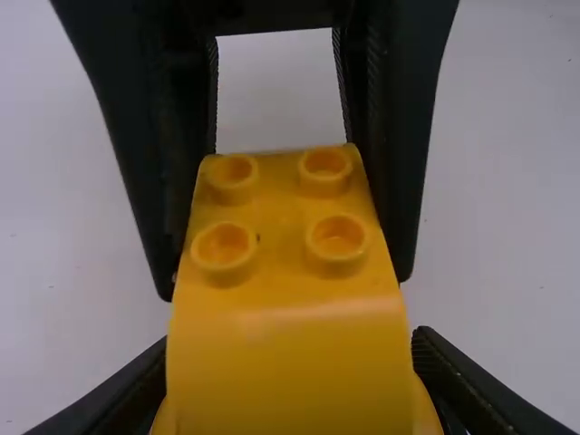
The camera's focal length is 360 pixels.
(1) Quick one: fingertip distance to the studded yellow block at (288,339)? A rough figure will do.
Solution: around 0.05 m
